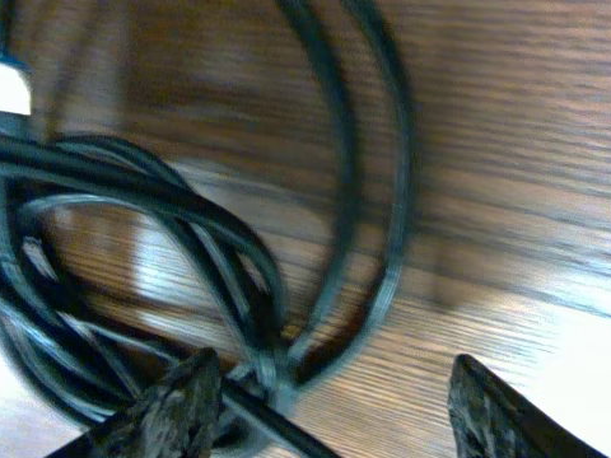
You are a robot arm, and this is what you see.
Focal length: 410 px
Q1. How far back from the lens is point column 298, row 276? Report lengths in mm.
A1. 124

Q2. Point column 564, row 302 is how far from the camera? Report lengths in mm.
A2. 96

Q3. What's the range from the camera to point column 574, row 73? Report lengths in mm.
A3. 84

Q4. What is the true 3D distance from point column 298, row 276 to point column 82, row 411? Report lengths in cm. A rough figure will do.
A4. 11

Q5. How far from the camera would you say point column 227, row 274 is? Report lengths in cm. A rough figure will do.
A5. 12

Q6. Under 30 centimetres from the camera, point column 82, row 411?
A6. yes

